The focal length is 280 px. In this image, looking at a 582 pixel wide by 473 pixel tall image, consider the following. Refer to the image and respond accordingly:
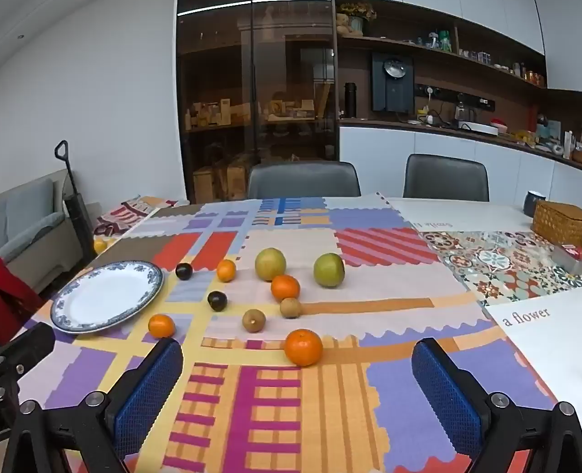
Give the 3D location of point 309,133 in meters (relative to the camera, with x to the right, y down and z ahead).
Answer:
(0.099, -0.566, 1.472)

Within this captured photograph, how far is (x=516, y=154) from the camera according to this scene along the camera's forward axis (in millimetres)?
1230

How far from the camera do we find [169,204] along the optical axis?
164.7 cm

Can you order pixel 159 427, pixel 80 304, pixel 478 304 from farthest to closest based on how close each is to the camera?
1. pixel 80 304
2. pixel 478 304
3. pixel 159 427

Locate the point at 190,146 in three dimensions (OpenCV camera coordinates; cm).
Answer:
(-56.4, -51.2, 144.9)

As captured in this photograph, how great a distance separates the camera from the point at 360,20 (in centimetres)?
124.9

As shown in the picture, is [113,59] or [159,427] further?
[113,59]

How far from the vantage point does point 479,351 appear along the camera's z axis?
25.8cm

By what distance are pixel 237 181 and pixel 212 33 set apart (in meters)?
0.893

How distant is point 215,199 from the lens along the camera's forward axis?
5.263ft

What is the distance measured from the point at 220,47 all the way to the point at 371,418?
1603mm

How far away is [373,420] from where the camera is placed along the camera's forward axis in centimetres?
20.5

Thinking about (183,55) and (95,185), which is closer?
(183,55)

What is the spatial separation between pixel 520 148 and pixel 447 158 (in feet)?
2.724

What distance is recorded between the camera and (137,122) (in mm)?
1613

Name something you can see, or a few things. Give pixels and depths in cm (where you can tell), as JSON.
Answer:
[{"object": "dark mug", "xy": [533, 203]}, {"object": "blue-rimmed white plate", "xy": [107, 296], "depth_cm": 39.3}, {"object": "woven basket", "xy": [566, 222]}]

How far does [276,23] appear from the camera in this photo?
1172mm

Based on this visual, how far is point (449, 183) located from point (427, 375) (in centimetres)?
108.5
